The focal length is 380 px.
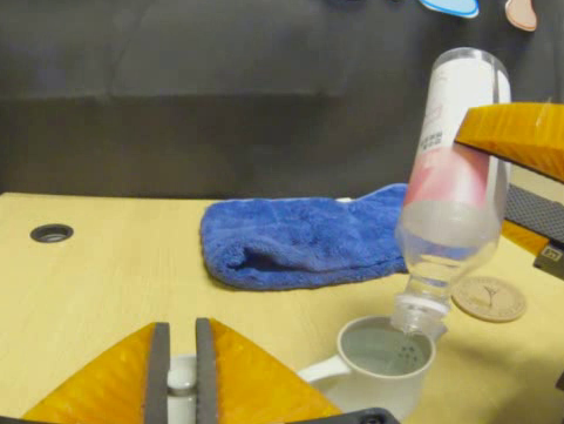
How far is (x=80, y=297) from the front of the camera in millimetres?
312

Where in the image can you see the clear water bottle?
(450, 201)

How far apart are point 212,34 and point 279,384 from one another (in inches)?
21.48

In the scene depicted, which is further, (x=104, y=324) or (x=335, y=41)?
(x=335, y=41)

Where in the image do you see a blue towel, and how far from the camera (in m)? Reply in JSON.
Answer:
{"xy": [301, 239], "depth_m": 0.443}

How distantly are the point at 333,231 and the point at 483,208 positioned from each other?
0.873ft

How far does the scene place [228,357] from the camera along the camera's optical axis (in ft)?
0.390

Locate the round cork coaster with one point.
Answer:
(489, 298)

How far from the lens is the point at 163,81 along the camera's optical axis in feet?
1.665

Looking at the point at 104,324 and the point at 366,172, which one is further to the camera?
the point at 366,172

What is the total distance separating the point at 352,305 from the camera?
1.221ft

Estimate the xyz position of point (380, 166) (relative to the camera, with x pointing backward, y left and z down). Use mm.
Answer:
(-687, -188, -91)

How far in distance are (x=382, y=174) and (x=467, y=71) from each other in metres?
0.482

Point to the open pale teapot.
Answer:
(380, 356)

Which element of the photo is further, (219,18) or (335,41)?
(335,41)

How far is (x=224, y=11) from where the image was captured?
1.612 ft

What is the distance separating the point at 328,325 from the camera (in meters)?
0.336

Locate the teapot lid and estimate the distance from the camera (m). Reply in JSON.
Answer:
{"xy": [182, 395], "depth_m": 0.097}

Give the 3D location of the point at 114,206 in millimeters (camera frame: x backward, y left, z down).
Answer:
(-549, 263, -7)

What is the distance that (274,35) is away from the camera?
529 mm

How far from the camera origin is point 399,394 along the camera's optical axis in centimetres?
19.6

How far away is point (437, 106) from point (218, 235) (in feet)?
0.972
